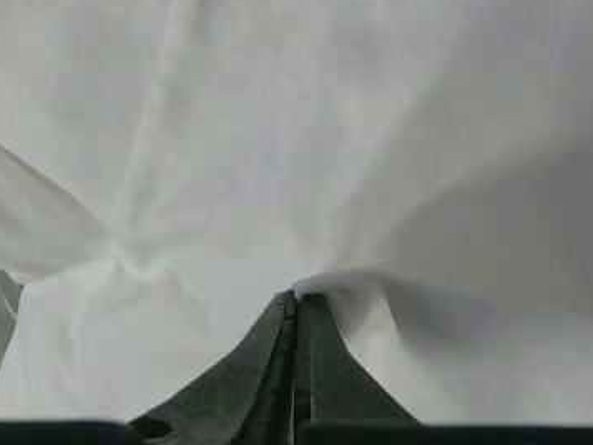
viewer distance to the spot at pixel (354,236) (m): 0.185
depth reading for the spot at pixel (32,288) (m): 0.335
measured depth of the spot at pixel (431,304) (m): 0.173
